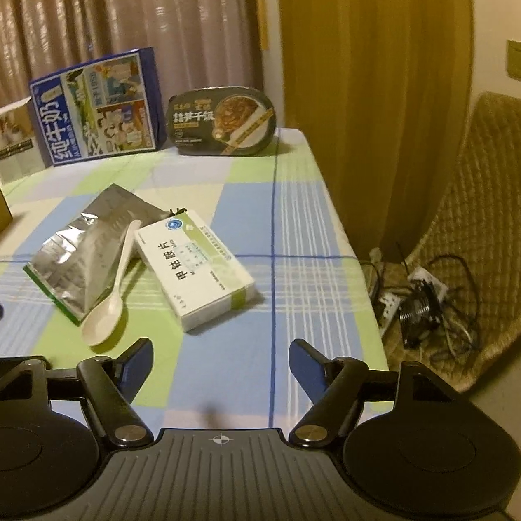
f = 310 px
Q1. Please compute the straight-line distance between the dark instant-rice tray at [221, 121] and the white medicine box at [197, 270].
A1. 35.8 cm

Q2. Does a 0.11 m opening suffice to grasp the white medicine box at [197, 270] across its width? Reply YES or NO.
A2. YES

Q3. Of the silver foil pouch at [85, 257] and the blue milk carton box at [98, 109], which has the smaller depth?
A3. The silver foil pouch

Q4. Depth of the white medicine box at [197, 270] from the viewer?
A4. 27.1 cm

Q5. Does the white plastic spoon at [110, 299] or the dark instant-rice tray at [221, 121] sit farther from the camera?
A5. The dark instant-rice tray

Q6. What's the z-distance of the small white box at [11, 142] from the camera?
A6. 56.1 cm

